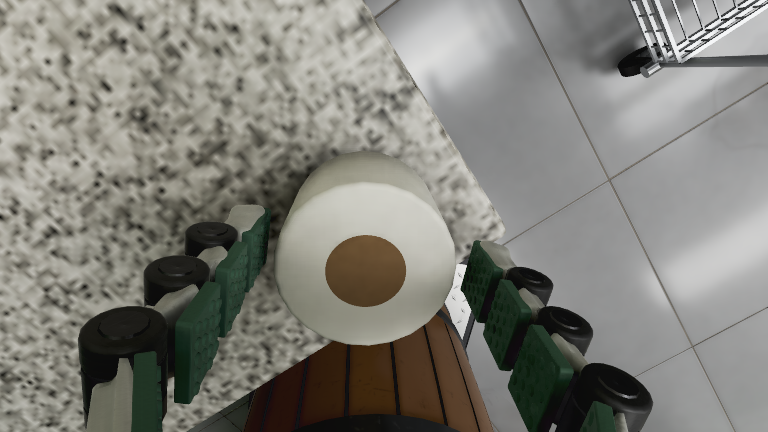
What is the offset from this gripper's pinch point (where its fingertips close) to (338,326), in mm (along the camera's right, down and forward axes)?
(-12, 22, 5)

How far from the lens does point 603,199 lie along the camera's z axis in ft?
3.35

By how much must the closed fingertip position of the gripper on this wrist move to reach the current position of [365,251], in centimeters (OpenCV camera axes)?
(-0.2, -0.6, -0.6)

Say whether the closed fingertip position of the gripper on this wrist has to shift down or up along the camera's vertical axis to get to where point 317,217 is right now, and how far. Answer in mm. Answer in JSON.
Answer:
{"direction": "up", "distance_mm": 18}

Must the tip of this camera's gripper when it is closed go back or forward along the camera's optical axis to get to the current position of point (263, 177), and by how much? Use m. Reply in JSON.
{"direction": "forward", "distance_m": 0.034}

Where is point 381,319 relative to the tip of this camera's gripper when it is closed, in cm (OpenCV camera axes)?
(0.4, 1.9, 0.5)

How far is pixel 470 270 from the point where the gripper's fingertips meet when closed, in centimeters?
4.0

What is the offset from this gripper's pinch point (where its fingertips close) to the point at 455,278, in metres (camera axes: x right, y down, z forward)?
(0.156, 0.114, 0.745)

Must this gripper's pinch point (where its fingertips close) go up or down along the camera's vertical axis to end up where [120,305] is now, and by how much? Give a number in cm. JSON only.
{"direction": "down", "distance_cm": 2.4}

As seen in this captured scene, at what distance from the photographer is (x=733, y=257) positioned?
1100mm

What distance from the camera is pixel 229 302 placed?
11.5 cm

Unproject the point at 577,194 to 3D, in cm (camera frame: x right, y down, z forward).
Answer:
(46.6, -5.2, 101.3)

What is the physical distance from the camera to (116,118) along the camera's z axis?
0.17 m

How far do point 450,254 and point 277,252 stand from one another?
0.06 metres

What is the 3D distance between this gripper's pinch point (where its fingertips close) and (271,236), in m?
0.07

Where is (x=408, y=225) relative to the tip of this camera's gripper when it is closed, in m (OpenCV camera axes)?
(0.013, -0.015, -0.008)

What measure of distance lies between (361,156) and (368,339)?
0.07 metres

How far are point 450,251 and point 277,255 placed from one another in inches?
2.31

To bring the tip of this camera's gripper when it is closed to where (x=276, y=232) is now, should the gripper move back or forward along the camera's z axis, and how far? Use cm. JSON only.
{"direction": "forward", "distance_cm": 4.4}

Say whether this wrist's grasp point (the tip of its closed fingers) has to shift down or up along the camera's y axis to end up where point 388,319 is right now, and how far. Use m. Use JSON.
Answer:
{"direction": "down", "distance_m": 0.019}
